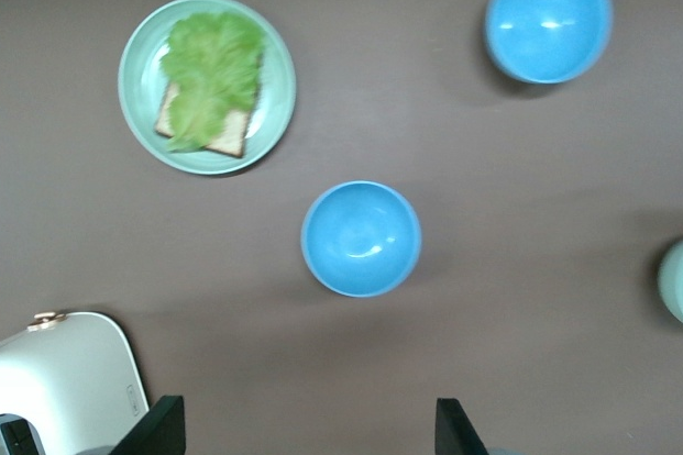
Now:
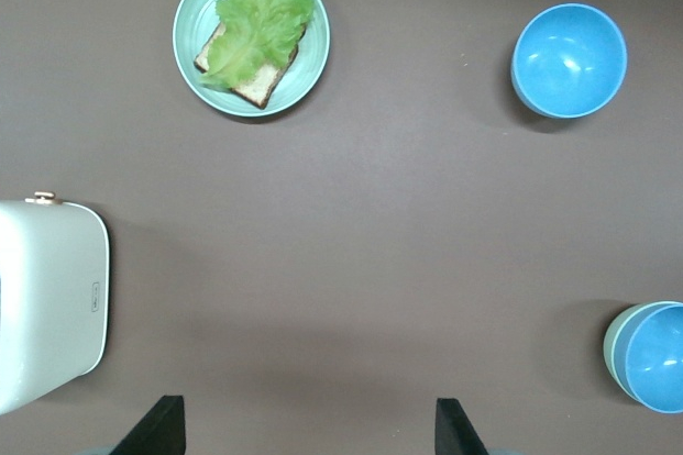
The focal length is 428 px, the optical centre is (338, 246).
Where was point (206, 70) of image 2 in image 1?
[171, 136]
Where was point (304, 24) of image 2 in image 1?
[258, 56]
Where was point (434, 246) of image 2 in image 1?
[456, 246]
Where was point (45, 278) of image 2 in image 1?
[80, 410]
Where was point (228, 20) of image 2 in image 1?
[179, 77]
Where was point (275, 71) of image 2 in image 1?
[243, 115]
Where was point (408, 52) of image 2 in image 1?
[375, 53]
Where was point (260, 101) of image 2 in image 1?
[236, 151]
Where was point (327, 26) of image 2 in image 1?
[282, 50]
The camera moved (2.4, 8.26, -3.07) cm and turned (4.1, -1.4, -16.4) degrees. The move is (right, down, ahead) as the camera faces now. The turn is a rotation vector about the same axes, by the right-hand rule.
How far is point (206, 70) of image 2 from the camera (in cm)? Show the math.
Same point in image 1: (171, 136)
Lens distortion: small
Without the rotation = (171, 136) rotated by (-4.1, 1.4, 16.4) degrees = (218, 129)
Parallax in y = 129 - 70 = 59 px
Pixels from centre = 129 - 246 = -117 px
Depth = (focal length * move down - pixels from centre * move ahead) / parallax = (428 * 8.26 - (-117) * (-3.07)) / 59 = (3535.28 - 359.19) / 59 = 3176.09 / 59 = 53.8 cm
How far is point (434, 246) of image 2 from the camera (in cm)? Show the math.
Same point in image 1: (456, 246)
Lens distortion: small
Without the rotation = (456, 246) rotated by (-4.1, 1.4, 16.4) degrees = (459, 312)
Parallax in y = 312 - 246 = 66 px
Pixels from centre = 312 - 246 = 66 px
Depth = (focal length * move down - pixels from centre * move ahead) / parallax = (428 * 8.26 - 66 * (-3.07)) / 66 = (3535.28 - (-202.62)) / 66 = 3737.9 / 66 = 56.6 cm
